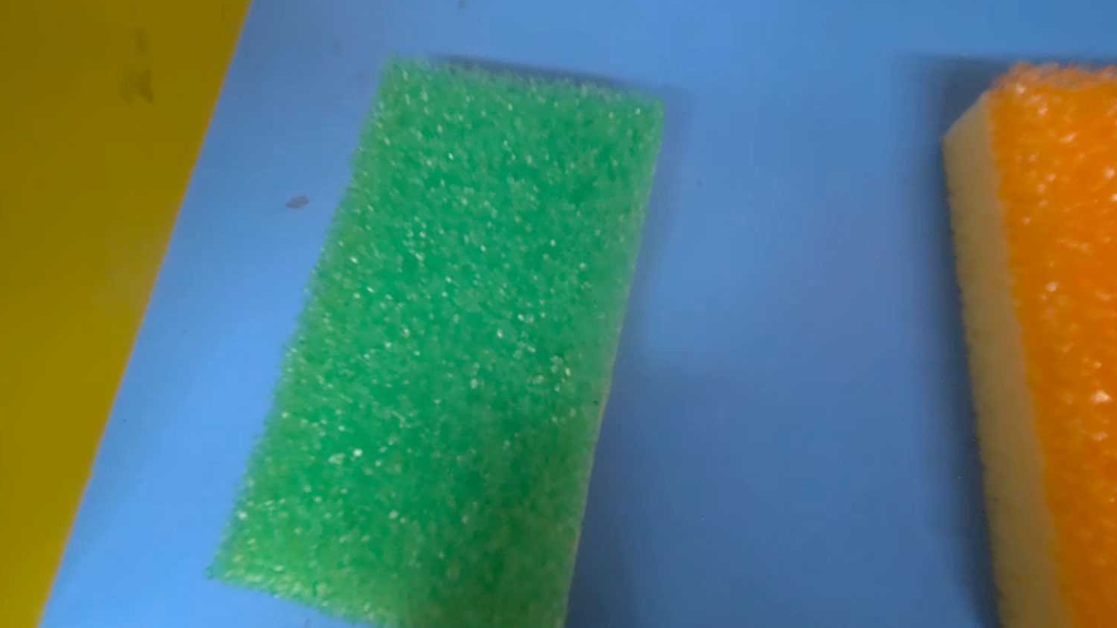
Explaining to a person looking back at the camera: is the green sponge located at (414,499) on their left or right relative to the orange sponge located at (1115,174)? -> Right.
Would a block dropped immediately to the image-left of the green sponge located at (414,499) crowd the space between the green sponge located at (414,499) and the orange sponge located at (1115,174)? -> No.
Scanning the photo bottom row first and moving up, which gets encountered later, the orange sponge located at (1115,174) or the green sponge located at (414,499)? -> The orange sponge.
